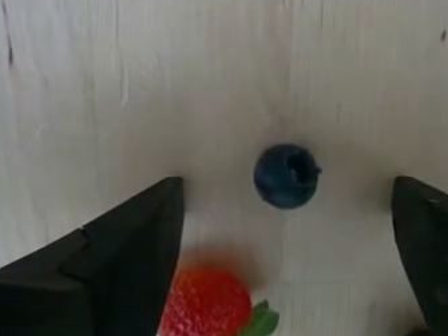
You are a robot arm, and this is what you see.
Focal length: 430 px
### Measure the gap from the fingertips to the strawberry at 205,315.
1.4 inches

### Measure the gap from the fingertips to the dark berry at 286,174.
0.5 inches

